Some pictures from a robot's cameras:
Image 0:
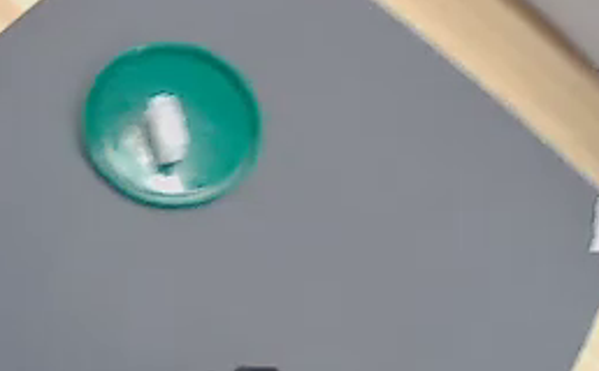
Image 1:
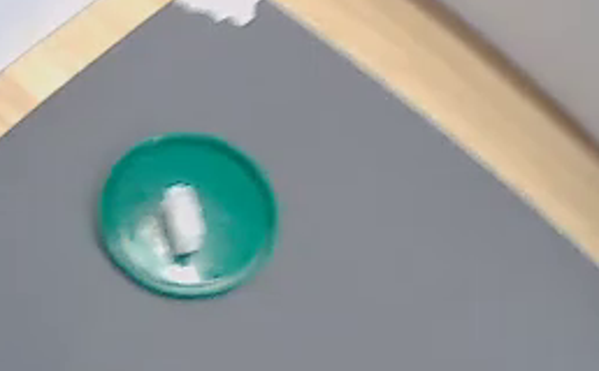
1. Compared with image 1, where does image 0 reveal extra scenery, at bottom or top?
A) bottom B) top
A
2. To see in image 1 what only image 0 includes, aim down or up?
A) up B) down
B
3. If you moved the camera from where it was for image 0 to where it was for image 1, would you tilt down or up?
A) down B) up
B
